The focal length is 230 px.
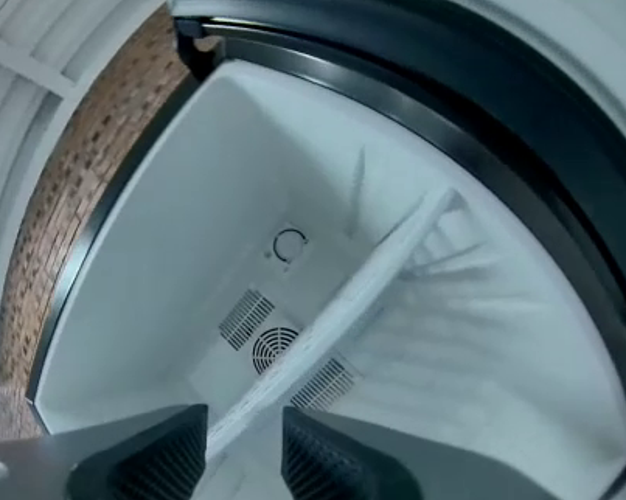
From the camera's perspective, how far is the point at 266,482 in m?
0.231

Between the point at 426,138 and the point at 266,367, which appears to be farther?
the point at 266,367

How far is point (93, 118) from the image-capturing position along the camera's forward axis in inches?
25.36

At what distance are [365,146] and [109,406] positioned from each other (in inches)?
13.86

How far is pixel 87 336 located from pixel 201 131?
198 mm

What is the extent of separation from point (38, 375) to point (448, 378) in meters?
0.464

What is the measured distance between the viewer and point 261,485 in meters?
0.223

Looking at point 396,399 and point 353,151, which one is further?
point 396,399

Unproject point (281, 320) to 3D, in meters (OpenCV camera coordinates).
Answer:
(-0.038, 0.091, 0.291)

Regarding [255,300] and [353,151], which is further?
[255,300]

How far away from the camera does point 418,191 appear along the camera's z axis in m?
0.126

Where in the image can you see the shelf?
[365,292]

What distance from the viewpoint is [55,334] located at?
0.105 metres

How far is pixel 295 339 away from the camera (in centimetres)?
27.8

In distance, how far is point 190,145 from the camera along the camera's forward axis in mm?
141

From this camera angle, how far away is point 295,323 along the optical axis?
11.34 inches

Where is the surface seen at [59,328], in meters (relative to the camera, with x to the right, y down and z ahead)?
(-0.197, 0.055, 0.106)

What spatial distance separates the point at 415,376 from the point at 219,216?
11.58 inches
